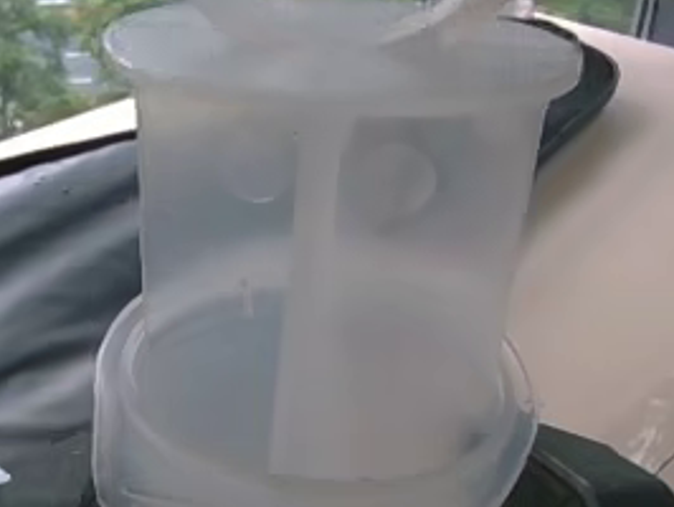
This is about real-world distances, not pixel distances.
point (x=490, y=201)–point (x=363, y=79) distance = 0.6in
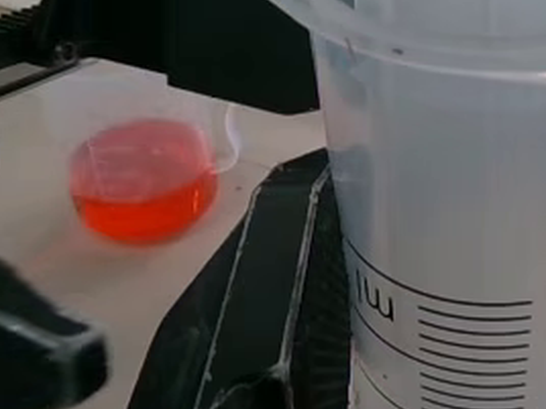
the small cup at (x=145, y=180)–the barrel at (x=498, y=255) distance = 10.5in
